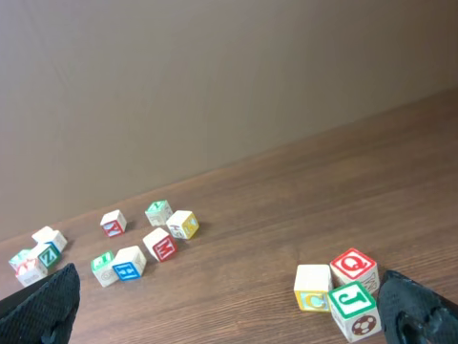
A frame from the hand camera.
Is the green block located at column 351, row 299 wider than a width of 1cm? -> Yep
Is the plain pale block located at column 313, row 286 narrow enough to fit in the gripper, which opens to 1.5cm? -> Nope
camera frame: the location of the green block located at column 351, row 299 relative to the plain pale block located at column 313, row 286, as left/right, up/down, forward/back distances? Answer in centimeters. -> 2.5cm right, then 0.2cm down, then 2.4cm back
